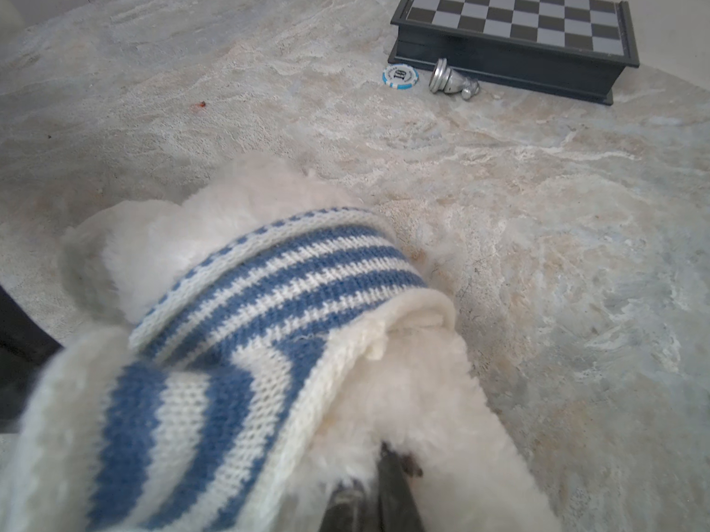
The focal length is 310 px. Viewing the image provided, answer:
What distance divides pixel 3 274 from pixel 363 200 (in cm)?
28.4

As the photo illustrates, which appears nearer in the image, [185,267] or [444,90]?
[185,267]

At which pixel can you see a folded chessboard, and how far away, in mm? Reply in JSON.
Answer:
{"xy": [512, 23], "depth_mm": 344}

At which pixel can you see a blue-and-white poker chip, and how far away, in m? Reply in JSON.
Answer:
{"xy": [399, 76], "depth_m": 0.360}

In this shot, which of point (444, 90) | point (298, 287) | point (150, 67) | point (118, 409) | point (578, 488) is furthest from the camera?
point (150, 67)

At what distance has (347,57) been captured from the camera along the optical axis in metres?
0.384

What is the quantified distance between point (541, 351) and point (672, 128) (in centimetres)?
29.1

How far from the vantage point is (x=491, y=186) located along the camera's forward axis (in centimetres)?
28.3

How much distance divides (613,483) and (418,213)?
0.210m

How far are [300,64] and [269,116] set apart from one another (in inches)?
3.57

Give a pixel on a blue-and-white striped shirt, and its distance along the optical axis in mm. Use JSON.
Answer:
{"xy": [272, 293], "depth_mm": 91}

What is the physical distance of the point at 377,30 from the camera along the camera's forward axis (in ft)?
1.354

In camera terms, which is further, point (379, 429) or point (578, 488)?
point (578, 488)

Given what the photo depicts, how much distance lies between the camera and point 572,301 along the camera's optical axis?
226 mm

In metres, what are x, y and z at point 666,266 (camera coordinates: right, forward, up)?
(0.247, 0.239, 0.000)

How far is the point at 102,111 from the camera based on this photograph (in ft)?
1.120

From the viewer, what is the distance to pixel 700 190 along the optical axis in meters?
0.277

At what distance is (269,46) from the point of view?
0.398m

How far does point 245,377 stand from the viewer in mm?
75

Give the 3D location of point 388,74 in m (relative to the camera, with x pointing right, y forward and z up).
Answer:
(0.038, 0.362, 0.201)
